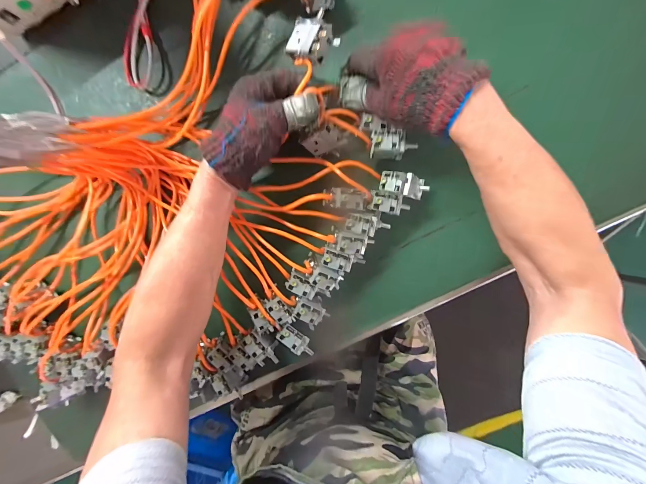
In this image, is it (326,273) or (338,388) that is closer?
(326,273)

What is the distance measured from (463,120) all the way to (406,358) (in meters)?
0.37

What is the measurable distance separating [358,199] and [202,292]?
0.680 feet

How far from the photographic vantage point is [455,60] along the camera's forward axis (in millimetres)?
271

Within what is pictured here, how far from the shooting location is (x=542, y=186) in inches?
10.15

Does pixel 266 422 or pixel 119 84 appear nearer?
pixel 119 84

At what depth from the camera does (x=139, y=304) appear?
27.4 cm

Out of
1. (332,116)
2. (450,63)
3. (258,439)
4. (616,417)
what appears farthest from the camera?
(258,439)

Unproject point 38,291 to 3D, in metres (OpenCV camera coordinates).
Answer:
(-0.391, 0.068, 0.398)

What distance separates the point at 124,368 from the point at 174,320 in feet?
0.18

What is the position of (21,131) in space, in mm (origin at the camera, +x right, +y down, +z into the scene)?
(-278, -102, 267)

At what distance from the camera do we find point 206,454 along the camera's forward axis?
1.07m

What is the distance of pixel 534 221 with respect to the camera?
0.27 metres

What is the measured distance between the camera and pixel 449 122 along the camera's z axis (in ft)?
0.91

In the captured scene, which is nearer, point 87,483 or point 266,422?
point 87,483

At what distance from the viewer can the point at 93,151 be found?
0.32 m

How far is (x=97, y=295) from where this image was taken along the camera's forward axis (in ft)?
1.27

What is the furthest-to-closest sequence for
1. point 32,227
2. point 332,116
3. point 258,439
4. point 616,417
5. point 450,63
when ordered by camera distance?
point 258,439, point 32,227, point 332,116, point 450,63, point 616,417

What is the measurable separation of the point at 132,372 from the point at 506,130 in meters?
0.41

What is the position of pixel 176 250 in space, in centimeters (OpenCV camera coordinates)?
(-14.9, 0.9, 29.4)

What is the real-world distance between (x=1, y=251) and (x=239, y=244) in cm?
38.1

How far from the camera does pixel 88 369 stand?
38.9 centimetres

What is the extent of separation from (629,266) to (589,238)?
159.6 cm
